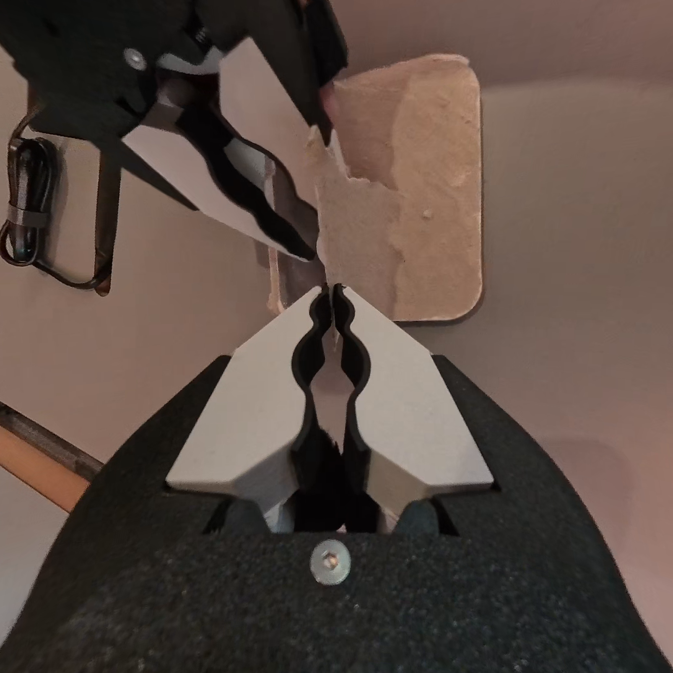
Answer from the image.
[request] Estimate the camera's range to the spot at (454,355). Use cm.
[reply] 18.5 cm
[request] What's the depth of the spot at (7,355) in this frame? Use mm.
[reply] 346 mm
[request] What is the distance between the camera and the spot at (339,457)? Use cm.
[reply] 22.2 cm
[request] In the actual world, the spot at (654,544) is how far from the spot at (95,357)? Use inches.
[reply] 15.5 in
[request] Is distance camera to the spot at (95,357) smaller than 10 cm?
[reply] no
